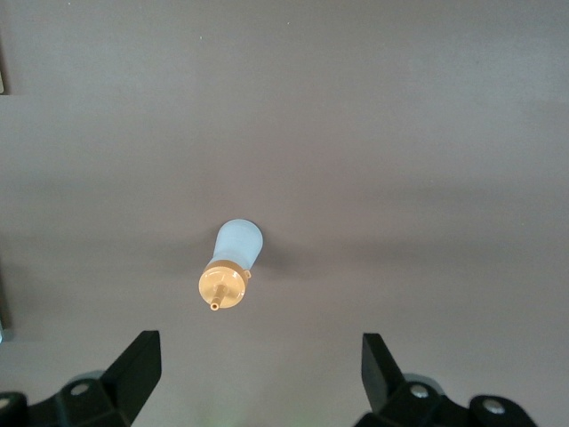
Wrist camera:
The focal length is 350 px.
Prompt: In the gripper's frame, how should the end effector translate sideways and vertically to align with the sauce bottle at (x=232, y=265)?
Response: left by 4.9 centimeters and down by 2.5 centimeters

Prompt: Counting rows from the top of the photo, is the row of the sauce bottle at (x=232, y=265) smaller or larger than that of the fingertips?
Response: smaller

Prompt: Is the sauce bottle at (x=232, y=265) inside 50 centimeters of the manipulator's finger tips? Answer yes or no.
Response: yes

